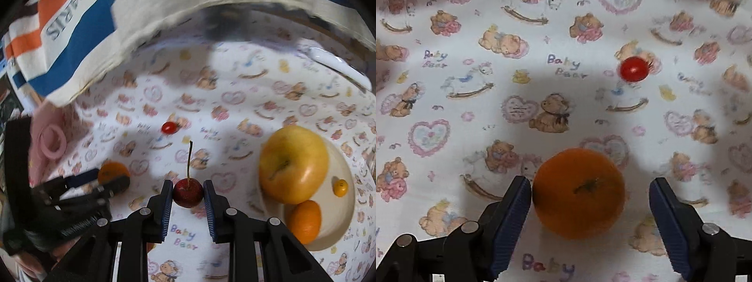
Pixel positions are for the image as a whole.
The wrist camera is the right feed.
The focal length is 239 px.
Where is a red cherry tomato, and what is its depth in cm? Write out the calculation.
Location: (633, 69)
Edge pixels: (629, 57), (638, 81)
Size in pixels = √((638 - 629)² + (81 - 57)²) = 26 px
Physical size ≈ 2.2 cm
Depth = focal length · physical size / size in pixels = 239 · 2.2 / 26 = 20.2 cm
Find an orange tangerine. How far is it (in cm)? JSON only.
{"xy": [579, 193], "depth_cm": 9.8}
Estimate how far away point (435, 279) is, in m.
0.095
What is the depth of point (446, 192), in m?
0.129
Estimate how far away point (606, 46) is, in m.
0.218
